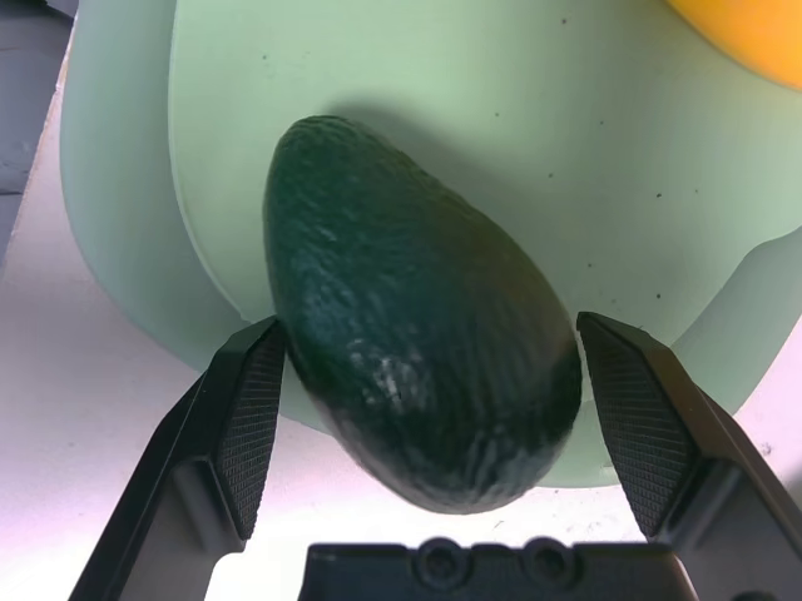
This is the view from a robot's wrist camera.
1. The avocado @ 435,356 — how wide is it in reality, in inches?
Roughly 2.2 inches.
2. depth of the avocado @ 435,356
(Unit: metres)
Roughly 0.091 metres.
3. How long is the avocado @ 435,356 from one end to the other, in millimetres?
Roughly 89 millimetres.
